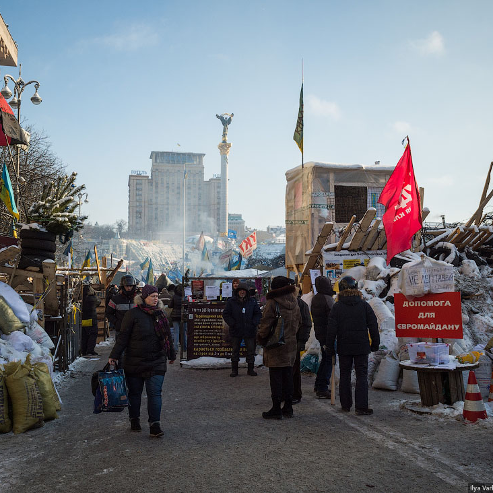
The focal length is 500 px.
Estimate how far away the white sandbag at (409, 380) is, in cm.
796.9
